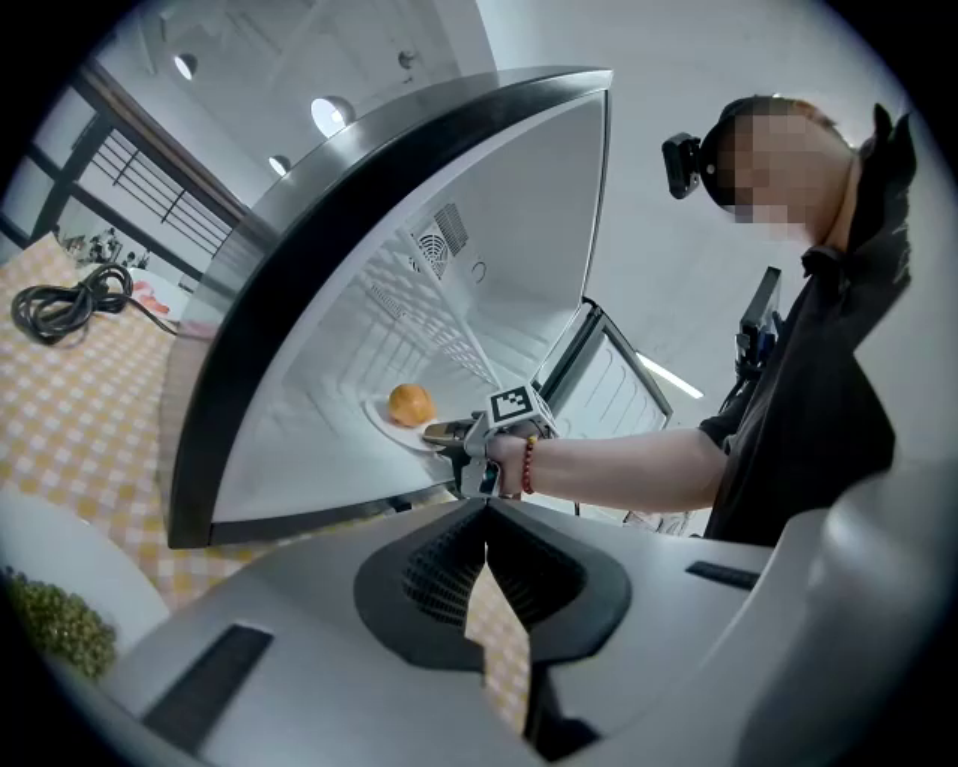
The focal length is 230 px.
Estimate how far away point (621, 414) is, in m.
0.490
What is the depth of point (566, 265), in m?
0.353
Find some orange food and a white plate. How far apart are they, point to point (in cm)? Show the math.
Orange food: pixel (410, 403), depth: about 34.0 cm
White plate: pixel (377, 408), depth: about 34.3 cm
Offset across the image: about 5.7 cm
Depth offset = 34.3 - 34.0 = 0.3 cm
Total distance = sqrt(offset across the image^2 + depth offset^2) = sqrt(5.7^2 + 0.3^2) = 5.7 cm
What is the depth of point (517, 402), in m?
0.291
